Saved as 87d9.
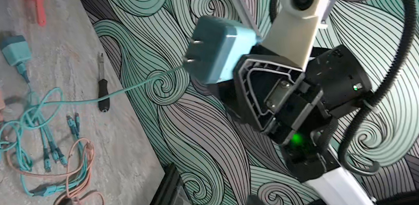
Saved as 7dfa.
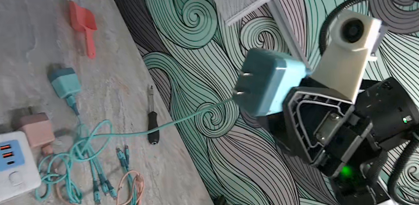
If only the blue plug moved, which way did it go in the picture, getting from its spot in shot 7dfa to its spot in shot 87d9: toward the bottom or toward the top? toward the top
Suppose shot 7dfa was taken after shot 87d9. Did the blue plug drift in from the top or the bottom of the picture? the top
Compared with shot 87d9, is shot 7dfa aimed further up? yes
